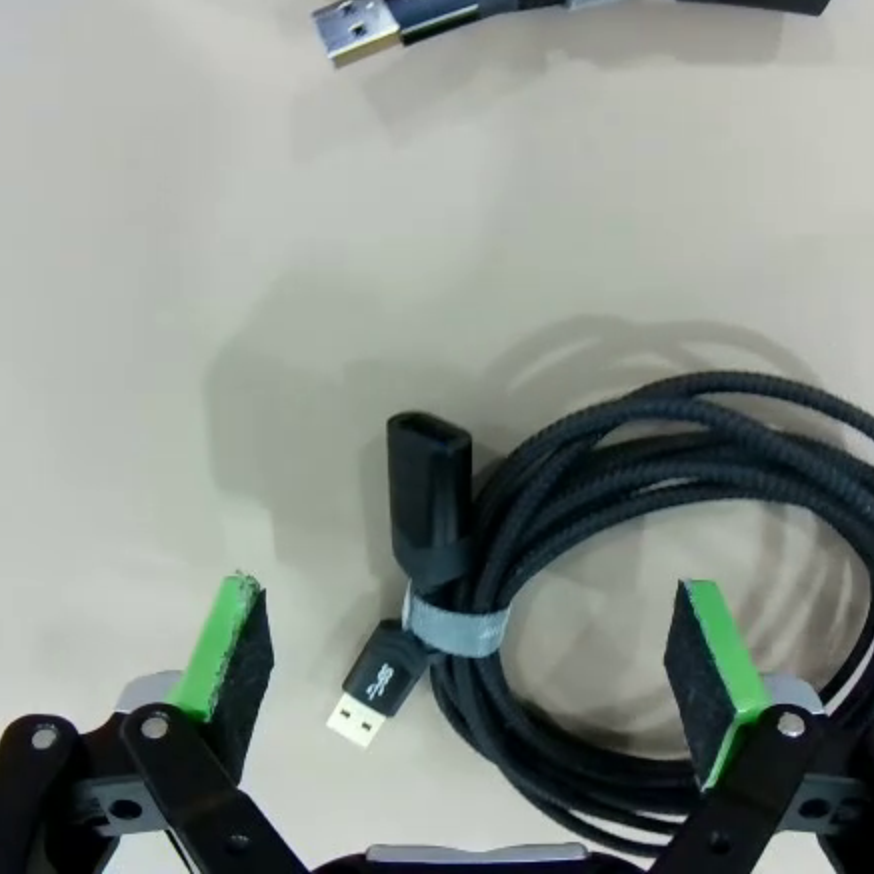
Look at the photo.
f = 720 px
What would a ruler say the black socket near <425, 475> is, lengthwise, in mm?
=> About 37 millimetres.
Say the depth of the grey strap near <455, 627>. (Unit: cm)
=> About 14.7 centimetres.
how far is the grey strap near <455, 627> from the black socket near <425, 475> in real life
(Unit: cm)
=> About 3.6 centimetres.
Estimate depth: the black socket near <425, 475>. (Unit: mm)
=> About 133 millimetres.
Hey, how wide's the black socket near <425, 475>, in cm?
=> About 1.6 centimetres.
